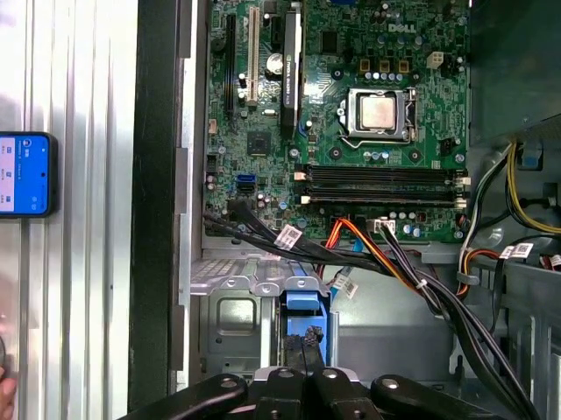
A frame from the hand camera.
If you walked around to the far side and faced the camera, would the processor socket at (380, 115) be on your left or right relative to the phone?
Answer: Left.
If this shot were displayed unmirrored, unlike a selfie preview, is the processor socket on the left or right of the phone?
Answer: Right.
